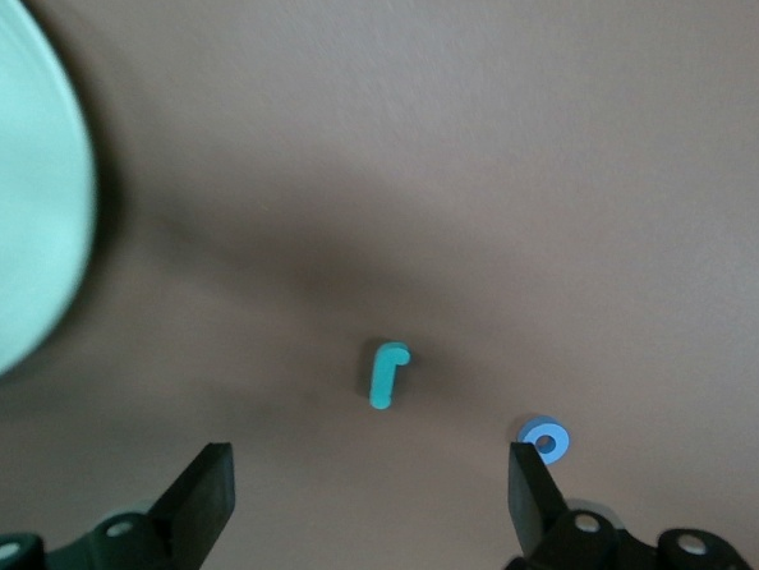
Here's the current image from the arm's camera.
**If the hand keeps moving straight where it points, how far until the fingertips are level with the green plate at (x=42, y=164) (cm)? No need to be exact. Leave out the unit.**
4

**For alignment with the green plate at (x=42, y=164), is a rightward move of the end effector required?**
no

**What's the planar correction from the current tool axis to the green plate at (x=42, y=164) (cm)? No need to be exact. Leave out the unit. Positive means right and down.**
(-13, -10)

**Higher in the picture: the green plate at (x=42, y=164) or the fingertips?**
the green plate at (x=42, y=164)

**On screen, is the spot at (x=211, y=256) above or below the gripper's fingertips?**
above

